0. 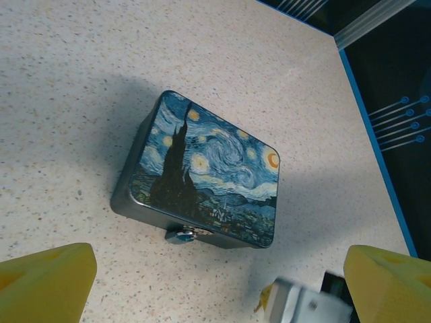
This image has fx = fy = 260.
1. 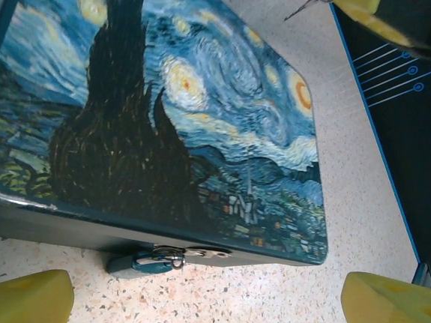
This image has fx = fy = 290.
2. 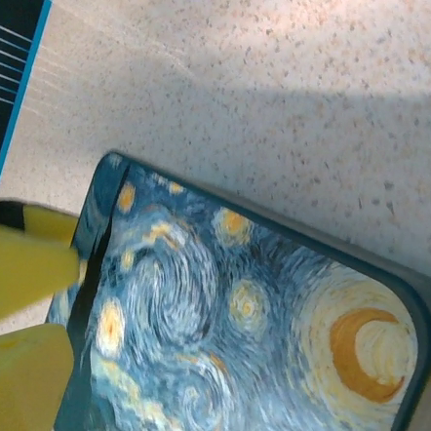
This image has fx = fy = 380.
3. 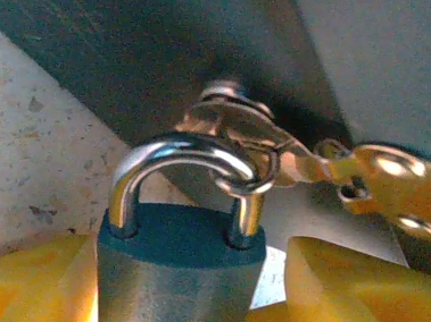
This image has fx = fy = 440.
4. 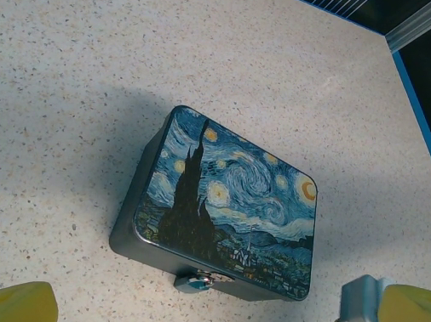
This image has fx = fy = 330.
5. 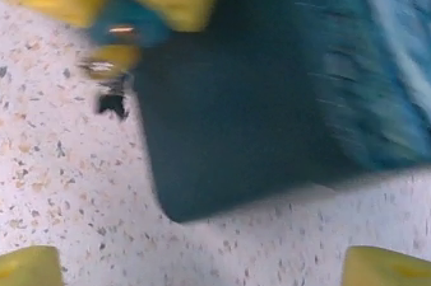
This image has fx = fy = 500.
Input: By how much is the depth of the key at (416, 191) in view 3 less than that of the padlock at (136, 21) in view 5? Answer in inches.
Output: 2.9 inches
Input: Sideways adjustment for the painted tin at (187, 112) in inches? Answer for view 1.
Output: 0.3 inches to the left
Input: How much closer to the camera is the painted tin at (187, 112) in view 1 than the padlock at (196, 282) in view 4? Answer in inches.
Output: 7.2 inches
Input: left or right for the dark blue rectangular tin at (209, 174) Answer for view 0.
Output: left
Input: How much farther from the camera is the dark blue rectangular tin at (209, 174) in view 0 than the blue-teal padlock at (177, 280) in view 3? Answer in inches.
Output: 8.2 inches
